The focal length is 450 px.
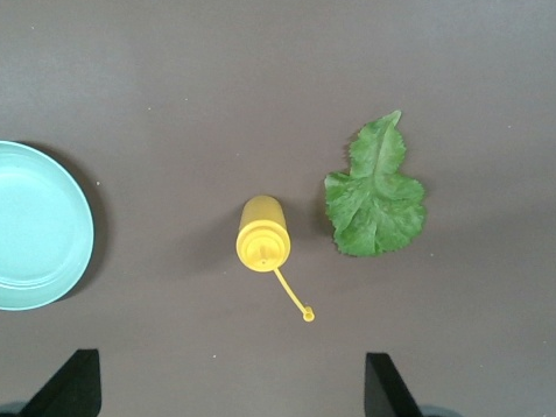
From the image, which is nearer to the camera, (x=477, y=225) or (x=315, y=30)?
(x=315, y=30)

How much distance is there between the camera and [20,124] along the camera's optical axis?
49.9cm

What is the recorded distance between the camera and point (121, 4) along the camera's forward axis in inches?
18.76

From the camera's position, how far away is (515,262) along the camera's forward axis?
0.557 meters

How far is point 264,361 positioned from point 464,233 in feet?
0.962

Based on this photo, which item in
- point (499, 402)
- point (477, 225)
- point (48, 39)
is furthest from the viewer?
point (499, 402)

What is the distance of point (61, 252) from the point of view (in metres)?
0.526

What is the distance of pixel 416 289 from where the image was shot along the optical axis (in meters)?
0.560

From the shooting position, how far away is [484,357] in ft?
1.914

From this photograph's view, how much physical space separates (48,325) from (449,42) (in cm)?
58.1

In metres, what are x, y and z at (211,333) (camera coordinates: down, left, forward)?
(0.156, 0.083, 0.563)

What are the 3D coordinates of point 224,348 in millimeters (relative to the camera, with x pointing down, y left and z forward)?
(176, 68, 568)

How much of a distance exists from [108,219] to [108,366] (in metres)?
0.192

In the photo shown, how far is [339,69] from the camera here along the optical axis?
500 mm

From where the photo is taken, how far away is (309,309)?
1.382ft

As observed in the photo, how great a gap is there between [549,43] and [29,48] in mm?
576

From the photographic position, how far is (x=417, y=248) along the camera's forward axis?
54.9 cm

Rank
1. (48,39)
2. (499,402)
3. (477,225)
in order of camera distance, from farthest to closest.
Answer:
(499,402) → (477,225) → (48,39)

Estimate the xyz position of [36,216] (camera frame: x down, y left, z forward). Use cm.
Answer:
(0.9, 28.1, 51.6)

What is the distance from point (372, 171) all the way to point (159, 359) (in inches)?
13.81

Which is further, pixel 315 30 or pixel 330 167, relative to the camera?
pixel 330 167

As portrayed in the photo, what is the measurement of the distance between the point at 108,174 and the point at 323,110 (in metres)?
0.257

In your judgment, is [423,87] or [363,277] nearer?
[423,87]
